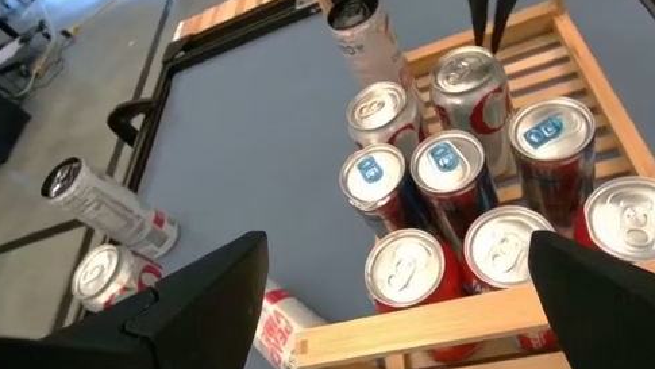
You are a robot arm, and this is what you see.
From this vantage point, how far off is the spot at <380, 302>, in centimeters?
27.6 cm.
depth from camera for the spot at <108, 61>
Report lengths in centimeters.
338.2 cm.
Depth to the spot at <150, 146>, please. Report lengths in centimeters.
75.8 cm.
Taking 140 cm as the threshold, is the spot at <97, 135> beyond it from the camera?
Yes.
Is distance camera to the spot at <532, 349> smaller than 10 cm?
No.
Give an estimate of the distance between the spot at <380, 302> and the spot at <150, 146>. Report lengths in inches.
23.7 in.
